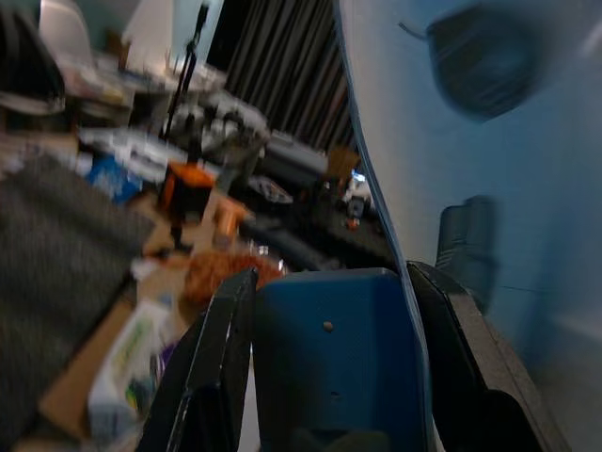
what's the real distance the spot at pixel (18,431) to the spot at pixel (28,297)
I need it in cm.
About 9.8cm apart.
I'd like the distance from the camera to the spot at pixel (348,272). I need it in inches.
About 3.8in from the camera.
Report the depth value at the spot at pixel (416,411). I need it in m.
Looks like 0.083m.
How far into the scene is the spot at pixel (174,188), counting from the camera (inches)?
Roughly 23.8in from the viewpoint.
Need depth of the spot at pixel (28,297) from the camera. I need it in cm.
Approximately 30.1cm.
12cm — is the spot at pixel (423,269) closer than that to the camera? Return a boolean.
True
